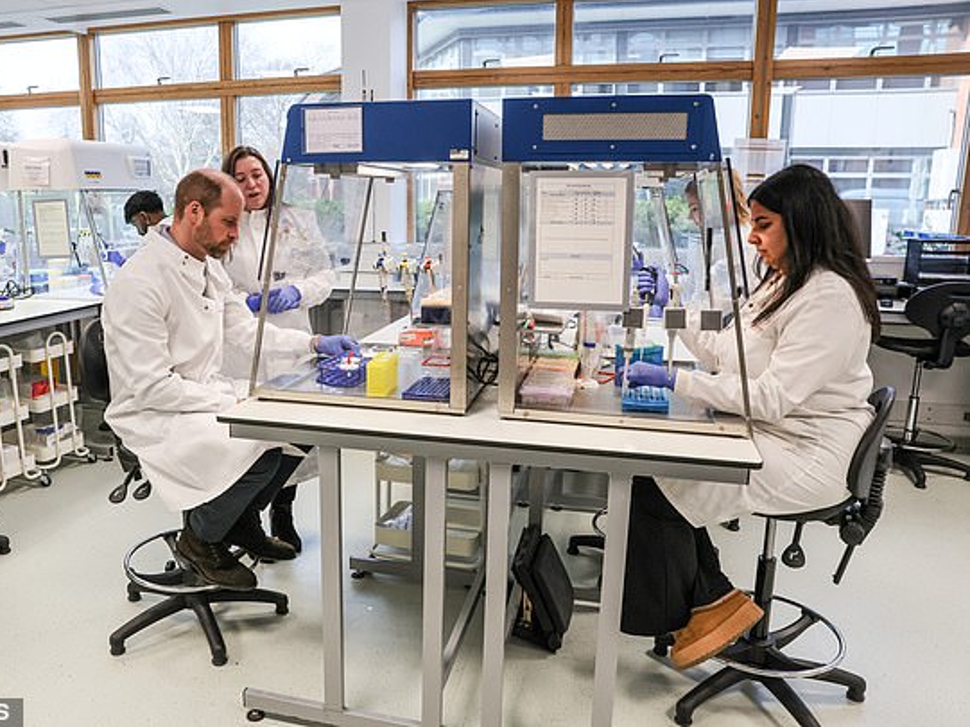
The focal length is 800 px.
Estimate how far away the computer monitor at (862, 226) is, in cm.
409.8
